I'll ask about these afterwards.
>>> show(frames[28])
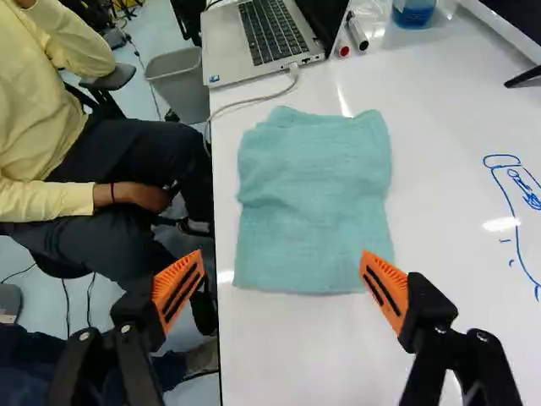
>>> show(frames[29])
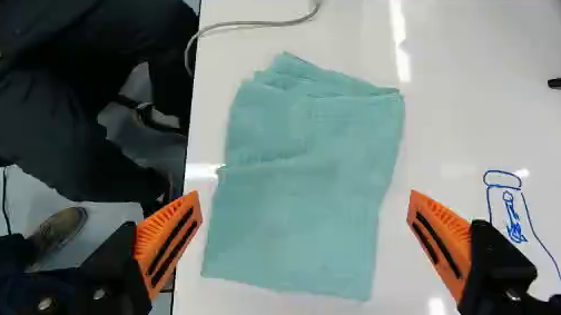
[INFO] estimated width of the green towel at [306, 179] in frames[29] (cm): 16.7
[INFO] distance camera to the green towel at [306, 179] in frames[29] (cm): 26.3
